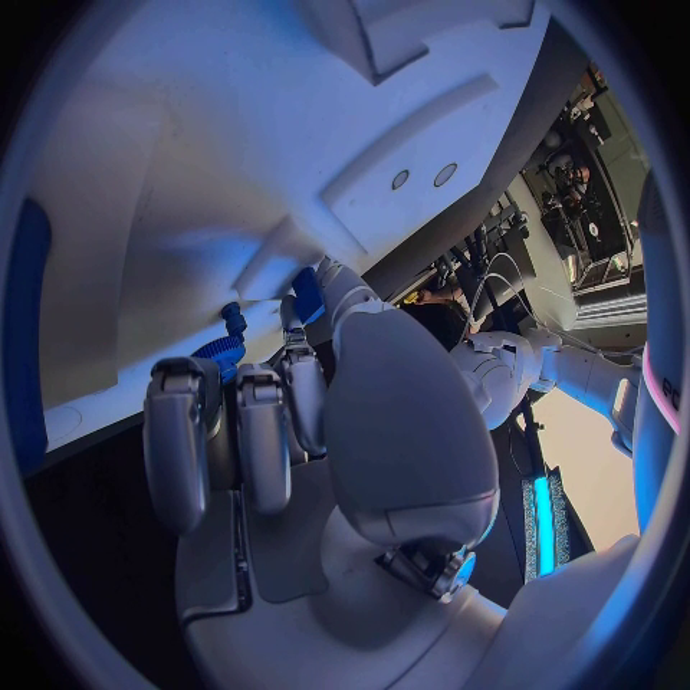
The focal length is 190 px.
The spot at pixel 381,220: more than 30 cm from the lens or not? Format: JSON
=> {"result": false}
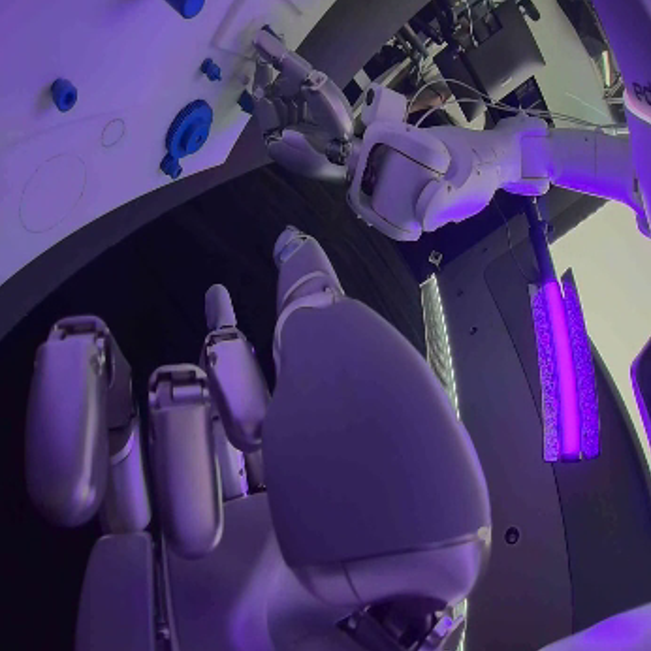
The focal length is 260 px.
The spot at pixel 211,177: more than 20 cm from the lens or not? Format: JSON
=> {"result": true}
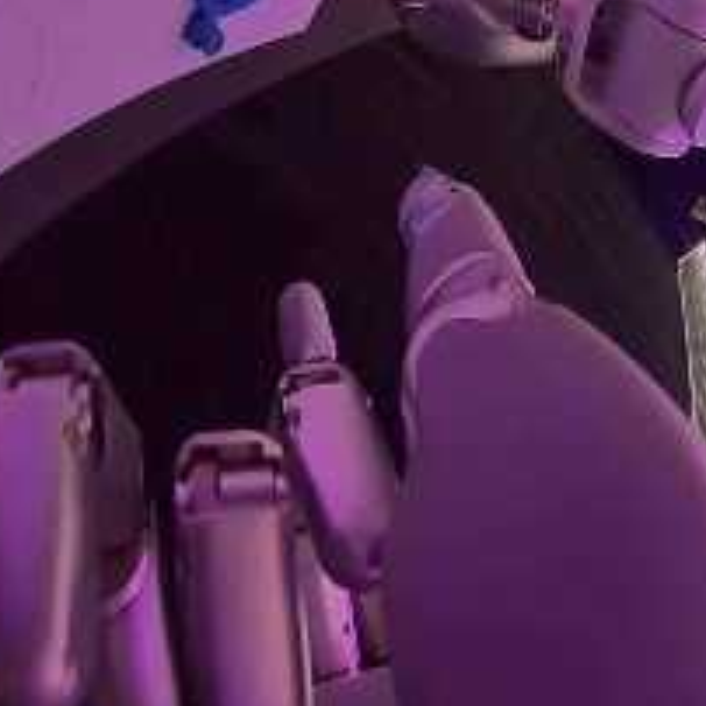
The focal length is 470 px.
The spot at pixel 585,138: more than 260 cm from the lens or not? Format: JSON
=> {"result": false}
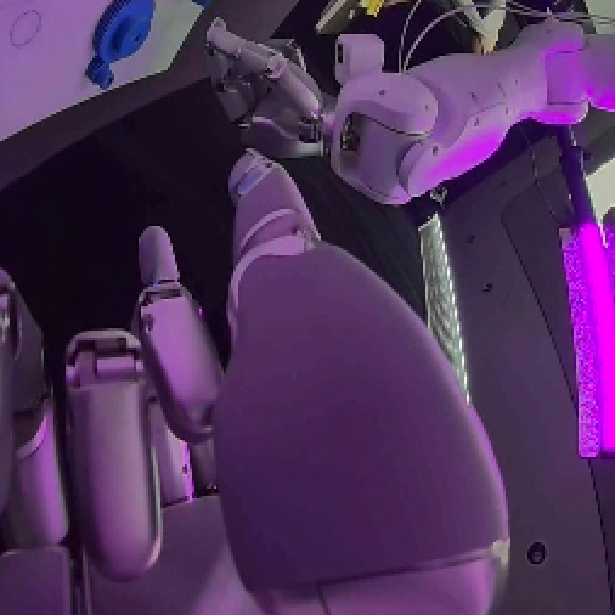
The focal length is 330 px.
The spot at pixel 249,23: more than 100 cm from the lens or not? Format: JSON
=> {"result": false}
